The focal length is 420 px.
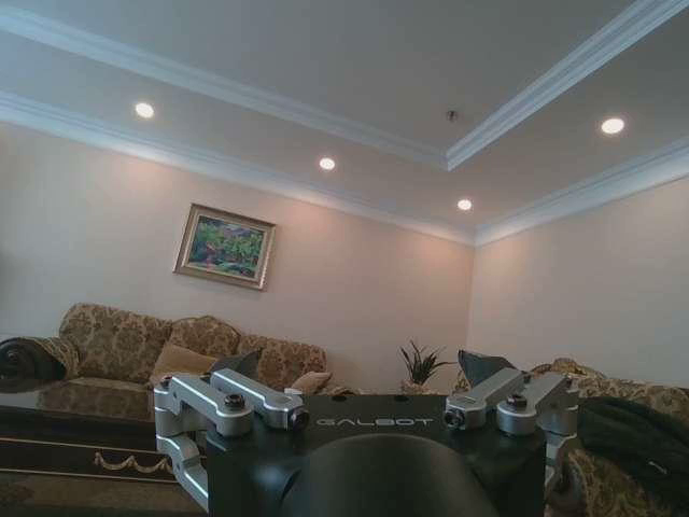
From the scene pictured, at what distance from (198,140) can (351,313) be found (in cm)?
208.3

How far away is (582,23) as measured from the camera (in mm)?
2066

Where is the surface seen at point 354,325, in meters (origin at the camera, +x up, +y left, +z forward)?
(-0.613, -0.147, 4.015)

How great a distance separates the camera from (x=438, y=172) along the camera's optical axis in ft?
11.642

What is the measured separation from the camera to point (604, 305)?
2.930m

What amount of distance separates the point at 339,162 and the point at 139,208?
5.784 feet

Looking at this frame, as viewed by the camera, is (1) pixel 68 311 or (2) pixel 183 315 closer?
(1) pixel 68 311

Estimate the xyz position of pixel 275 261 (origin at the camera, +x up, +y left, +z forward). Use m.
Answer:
(0.002, 0.591, 3.889)

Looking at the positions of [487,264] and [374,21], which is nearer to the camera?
[374,21]

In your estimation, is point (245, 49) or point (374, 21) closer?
point (374, 21)

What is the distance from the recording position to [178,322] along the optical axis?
334.4cm

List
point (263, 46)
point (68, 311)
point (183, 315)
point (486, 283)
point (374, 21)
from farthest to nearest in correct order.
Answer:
point (486, 283), point (183, 315), point (68, 311), point (263, 46), point (374, 21)

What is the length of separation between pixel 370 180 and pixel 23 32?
8.811 feet

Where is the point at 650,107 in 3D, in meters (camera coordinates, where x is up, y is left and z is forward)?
(0.882, -1.779, 2.382)

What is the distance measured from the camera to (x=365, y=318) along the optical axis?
13.332 ft

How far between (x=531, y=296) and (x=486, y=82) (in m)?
1.928

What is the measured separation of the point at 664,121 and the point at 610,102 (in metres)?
0.392

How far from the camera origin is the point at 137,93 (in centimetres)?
307.7

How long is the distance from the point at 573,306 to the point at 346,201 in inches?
87.09

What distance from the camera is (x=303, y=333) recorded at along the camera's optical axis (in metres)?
3.840

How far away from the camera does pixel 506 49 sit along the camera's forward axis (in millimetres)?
2299

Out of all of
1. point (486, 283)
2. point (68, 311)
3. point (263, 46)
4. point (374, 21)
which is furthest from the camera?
point (486, 283)

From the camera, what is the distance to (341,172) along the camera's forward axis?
3.825 meters
